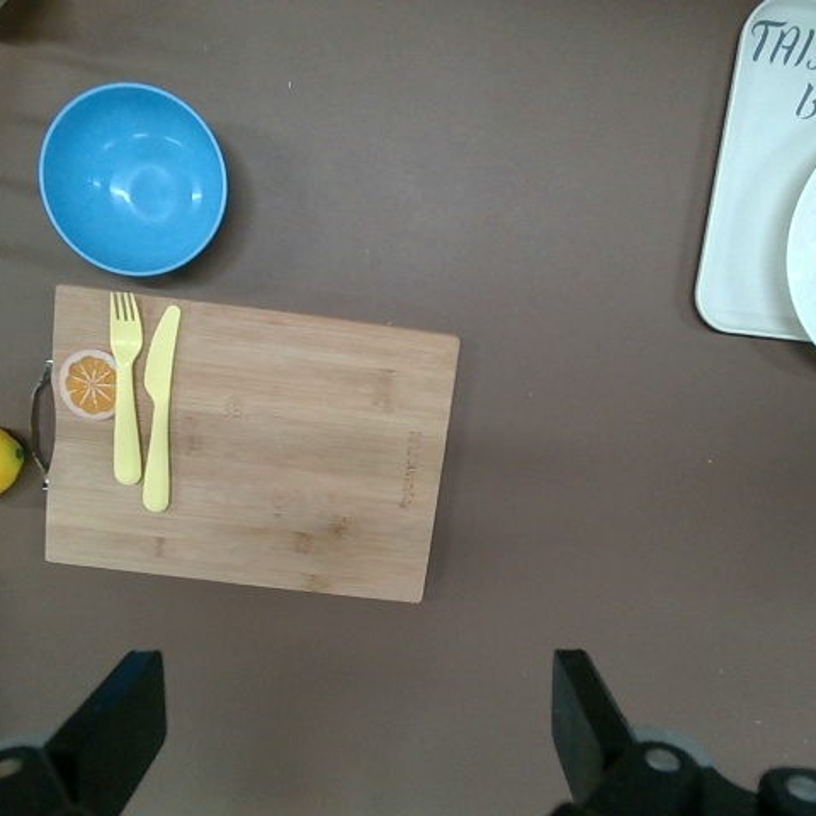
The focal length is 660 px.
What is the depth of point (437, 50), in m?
0.517
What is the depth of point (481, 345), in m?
0.557
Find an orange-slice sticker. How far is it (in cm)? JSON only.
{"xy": [89, 385], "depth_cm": 53.5}
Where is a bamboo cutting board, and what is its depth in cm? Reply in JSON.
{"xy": [262, 453], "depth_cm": 55.4}
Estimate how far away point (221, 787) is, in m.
0.620
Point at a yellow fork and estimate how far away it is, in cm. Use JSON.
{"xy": [124, 388], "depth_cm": 53.4}
